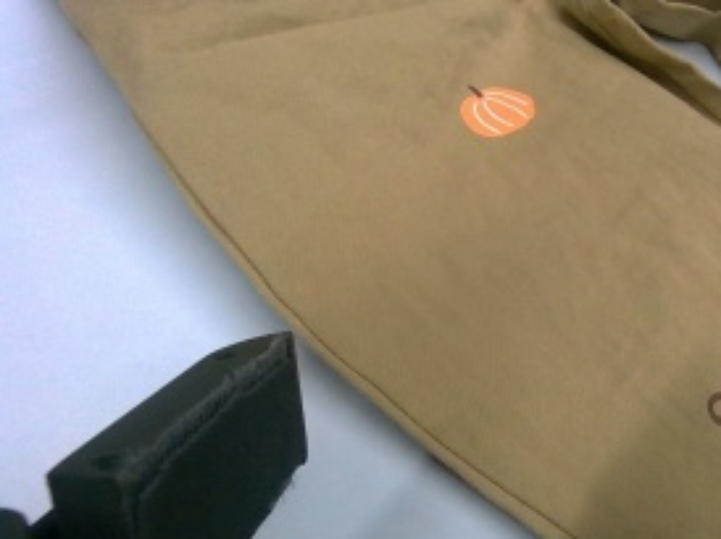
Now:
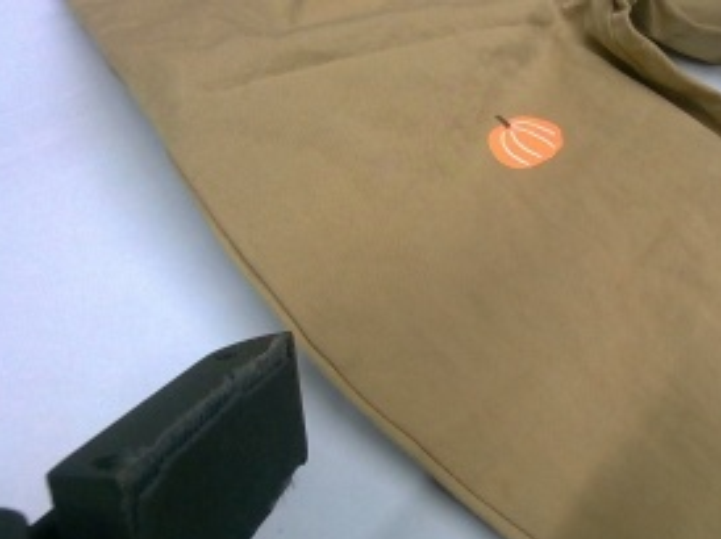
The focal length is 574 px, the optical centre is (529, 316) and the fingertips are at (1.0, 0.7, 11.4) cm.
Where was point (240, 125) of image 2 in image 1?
[207, 86]
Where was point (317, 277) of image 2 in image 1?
[283, 232]
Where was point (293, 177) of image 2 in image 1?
[263, 140]
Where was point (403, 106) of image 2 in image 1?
[374, 73]
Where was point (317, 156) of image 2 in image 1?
[285, 119]
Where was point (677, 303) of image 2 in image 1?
[646, 264]
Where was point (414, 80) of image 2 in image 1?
[386, 49]
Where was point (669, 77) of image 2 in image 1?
[641, 47]
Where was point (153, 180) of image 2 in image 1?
[125, 145]
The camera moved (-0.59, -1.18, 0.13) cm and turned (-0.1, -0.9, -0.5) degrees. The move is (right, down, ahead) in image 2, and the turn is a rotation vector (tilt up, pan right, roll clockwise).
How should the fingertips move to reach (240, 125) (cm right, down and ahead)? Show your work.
Same point in image 1: (207, 86)
Lens distortion: small
Corrected for the turn = (207, 86) rotated by (0.1, 0.9, 0.5) degrees = (221, 84)
Shift in y = 84 - 125 = -41 px
Pixels from centre = 84 - 316 = -232 px
Depth = (focal length · move down - pixels from centre · move ahead) / shift = (574 · (-1.18) - (-232) · 0.13) / (-41) = (-677.32 - (-30.16)) / (-41) = -647.16 / (-41) = 15.8 cm
Right of the camera = (x - centre x) · depth / focal length = (240 - 529) · 15.8 / 574 = -8.0 cm
Down from the camera = (y - centre y) · depth / focal length = (125 - 316) · 15.8 / 574 = -5.3 cm
Offset = (right, down, depth) - fingertips = (-8.0, -5.3, 15.8) - (1.0, 0.7, 11.4) = (-9.0, -6.0, 4.4) cm
Is that point where the fingertips would close? no
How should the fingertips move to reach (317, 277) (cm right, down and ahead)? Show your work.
Same point in image 1: (283, 232)
Lens distortion: small
Corrected for the turn = (283, 232) rotated by (0.1, 0.9, 0.5) degrees = (294, 229)
Shift in y = 229 - 277 = -48 px
Pixels from centre = 229 - 316 = -87 px
Depth = (focal length · move down - pixels from centre · move ahead) / shift = (574 · (-1.18) - (-87) · 0.13) / (-48) = (-677.32 - (-11.31)) / (-48) = -666.01 / (-48) = 13.9 cm
Right of the camera = (x - centre x) · depth / focal length = (317 - 529) · 13.9 / 574 = -5.1 cm
Down from the camera = (y - centre y) · depth / focal length = (277 - 316) · 13.9 / 574 = -0.9 cm
Offset = (right, down, depth) - fingertips = (-5.1, -0.9, 13.9) - (1.0, 0.7, 11.4) = (-6.1, -1.6, 2.5) cm
Is that point where the fingertips would close? no
